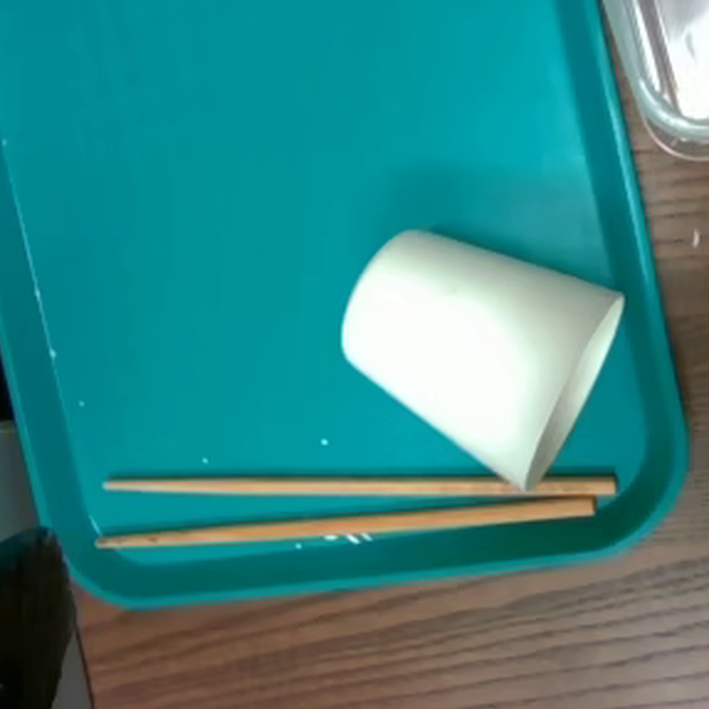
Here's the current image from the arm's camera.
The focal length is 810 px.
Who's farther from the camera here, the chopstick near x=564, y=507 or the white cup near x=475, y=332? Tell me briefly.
The chopstick.
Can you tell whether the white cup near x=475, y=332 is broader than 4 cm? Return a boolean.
true
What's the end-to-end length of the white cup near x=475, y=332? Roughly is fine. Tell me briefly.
It comes to about 10 cm.
